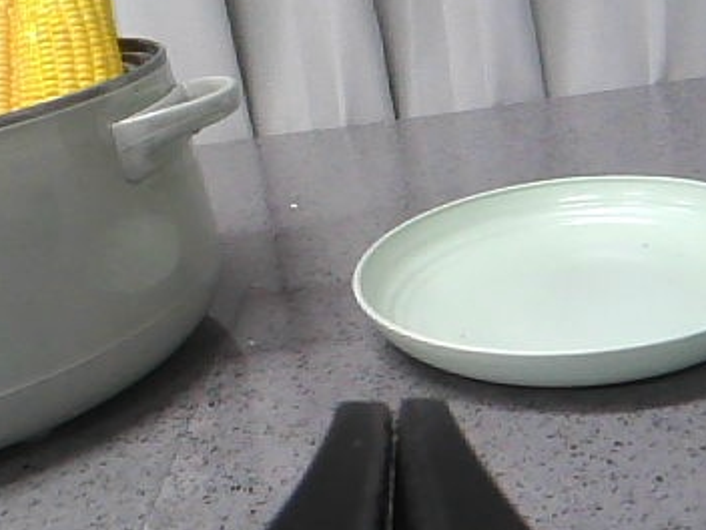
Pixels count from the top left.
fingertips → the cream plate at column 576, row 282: 0.353 meters
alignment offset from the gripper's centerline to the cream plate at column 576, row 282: right 0.088 meters, then down 0.120 meters
